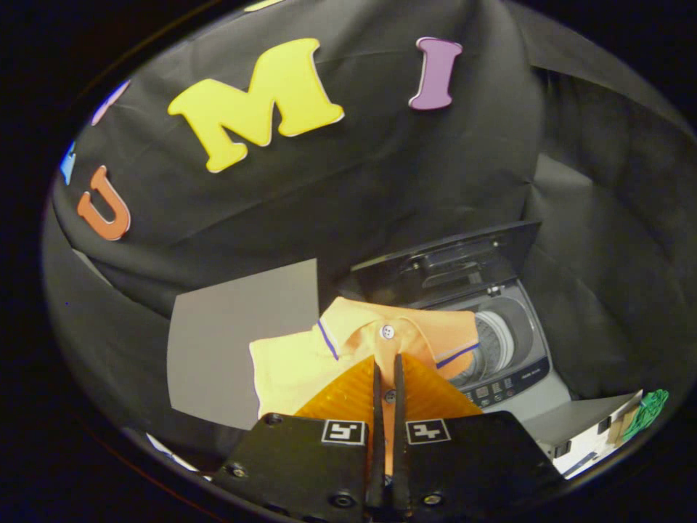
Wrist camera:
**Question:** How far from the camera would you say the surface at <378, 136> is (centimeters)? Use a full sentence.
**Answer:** The distance between the lens and the surface at <378, 136> is 50.7 centimeters.

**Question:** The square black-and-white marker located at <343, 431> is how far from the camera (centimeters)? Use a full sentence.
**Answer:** From the lens, the square black-and-white marker located at <343, 431> is about 5.6 centimeters away.

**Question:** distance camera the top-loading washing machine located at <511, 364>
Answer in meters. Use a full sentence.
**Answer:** The top-loading washing machine located at <511, 364> sits 0.390 meters from the camera.

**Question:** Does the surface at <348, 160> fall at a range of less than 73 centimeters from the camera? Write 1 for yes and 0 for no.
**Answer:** 1

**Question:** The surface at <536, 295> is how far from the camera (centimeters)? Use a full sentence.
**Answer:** In this image, the depth of the surface at <536, 295> is roughly 75.2 centimeters.

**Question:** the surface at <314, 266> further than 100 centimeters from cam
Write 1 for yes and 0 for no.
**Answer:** 0

